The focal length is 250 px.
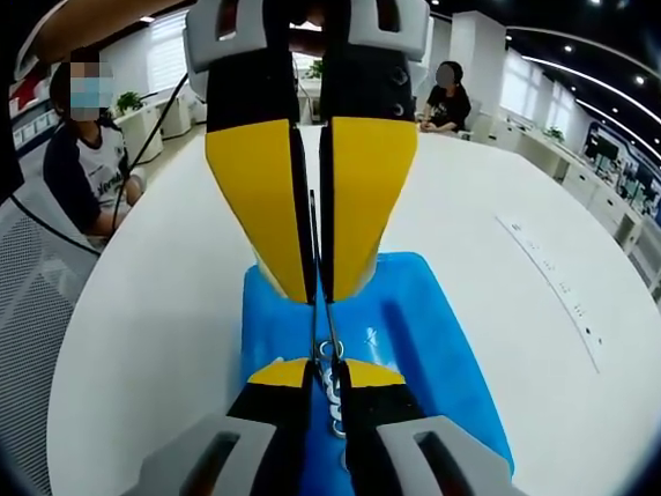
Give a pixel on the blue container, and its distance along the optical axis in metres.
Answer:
(431, 350), 0.139 metres

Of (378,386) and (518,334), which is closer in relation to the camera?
(378,386)

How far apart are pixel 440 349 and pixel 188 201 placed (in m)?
0.344

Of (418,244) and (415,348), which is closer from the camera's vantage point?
(415,348)

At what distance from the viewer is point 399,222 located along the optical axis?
0.285 meters

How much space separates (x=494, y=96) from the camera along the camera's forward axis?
9.585 feet

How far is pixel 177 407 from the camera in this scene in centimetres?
11.5

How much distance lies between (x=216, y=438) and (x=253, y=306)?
9.1cm

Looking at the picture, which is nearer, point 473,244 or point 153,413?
point 153,413

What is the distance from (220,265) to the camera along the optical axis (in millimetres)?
218

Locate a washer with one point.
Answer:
[329,347]

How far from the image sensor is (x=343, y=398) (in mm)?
76

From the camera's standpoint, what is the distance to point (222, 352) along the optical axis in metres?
0.154

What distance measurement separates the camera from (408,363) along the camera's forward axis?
153 millimetres

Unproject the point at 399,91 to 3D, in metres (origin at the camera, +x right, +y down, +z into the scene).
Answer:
(0.017, -0.038, 0.049)

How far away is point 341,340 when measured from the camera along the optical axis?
167 millimetres

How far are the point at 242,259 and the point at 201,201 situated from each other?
0.469 ft

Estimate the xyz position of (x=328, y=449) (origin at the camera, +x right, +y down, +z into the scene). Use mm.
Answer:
(-1, 118, 108)

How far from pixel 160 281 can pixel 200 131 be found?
4215 mm
